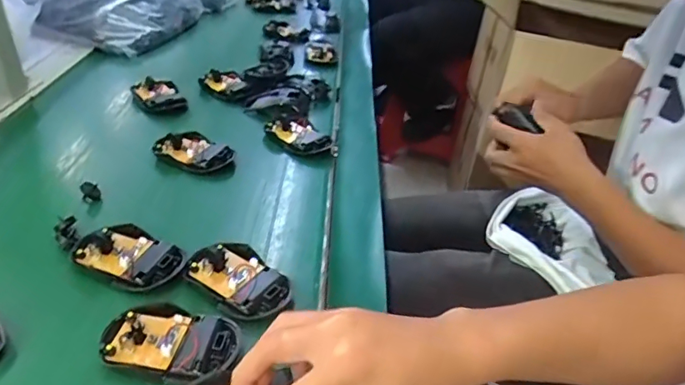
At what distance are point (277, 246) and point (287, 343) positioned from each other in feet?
0.59

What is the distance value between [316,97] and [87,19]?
432 millimetres

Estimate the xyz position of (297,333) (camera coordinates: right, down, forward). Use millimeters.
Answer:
(-27, 86, 303)

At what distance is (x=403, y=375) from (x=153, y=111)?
522mm

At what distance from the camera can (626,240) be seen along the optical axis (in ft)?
1.79

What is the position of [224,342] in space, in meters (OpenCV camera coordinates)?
(-0.085, 0.108, 0.359)

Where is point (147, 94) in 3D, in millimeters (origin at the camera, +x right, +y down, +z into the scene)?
(-266, -133, 674)

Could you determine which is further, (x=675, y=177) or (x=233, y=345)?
(x=675, y=177)

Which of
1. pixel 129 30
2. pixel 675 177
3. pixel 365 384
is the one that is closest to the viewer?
pixel 365 384

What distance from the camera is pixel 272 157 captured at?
0.59 m

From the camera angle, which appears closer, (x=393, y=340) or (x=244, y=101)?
(x=393, y=340)

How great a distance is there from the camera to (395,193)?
204.4 cm

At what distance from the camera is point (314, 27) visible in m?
1.00

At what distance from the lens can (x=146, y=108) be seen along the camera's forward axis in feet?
2.19

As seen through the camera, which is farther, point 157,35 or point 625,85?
point 157,35

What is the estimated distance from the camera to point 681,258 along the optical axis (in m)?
0.53

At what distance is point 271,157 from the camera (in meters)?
0.59

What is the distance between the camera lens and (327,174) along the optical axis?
571 millimetres

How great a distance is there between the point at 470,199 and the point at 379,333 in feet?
1.94

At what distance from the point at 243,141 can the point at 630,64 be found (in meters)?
0.55

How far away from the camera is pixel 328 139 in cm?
61.4

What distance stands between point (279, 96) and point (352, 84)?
14.3 centimetres

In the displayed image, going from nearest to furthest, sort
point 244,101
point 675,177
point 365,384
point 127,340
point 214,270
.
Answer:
point 365,384 → point 127,340 → point 214,270 → point 675,177 → point 244,101
